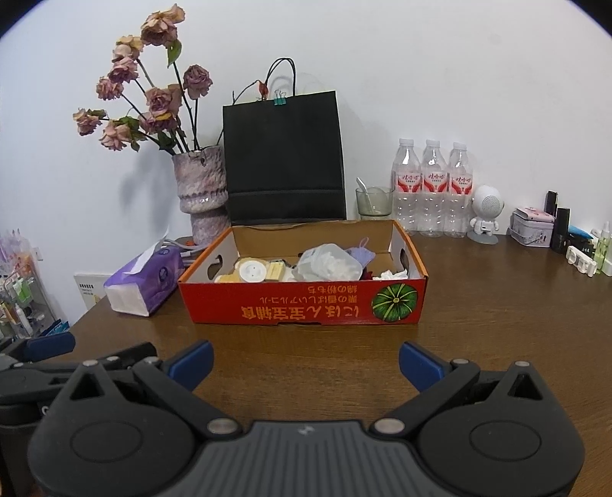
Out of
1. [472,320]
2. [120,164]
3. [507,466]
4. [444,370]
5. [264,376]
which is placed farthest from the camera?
[120,164]

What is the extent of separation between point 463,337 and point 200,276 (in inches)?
15.66

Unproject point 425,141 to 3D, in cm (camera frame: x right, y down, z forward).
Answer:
(27.9, -31.8, 57.8)

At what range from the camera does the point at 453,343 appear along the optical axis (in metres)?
0.32

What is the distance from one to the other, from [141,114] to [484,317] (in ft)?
2.64

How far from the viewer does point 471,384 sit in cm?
7.3

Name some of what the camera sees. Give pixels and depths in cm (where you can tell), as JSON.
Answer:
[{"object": "little tin", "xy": [532, 228], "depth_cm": 53.3}, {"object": "round white disc", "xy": [250, 270], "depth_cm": 41.1}, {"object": "brown desk", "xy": [497, 325], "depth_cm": 33.7}, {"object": "clear plastic tub", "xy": [331, 264]}, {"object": "small white robot toy", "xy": [486, 211], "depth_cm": 55.8}, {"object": "crumpled white tissue", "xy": [389, 275]}]

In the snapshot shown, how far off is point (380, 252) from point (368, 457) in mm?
540

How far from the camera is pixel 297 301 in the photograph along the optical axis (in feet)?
1.19

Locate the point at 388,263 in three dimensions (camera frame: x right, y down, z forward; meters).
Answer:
(0.155, -0.023, 0.525)

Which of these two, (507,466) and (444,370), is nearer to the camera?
(507,466)

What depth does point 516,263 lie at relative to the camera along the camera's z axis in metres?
0.48

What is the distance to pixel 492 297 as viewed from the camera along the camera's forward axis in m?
0.40

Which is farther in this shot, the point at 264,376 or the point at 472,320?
the point at 472,320

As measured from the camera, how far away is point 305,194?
0.58m

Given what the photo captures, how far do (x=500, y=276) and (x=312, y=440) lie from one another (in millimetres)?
540

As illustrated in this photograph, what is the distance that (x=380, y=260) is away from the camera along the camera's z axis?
53.7 centimetres

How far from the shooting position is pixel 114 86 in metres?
0.42
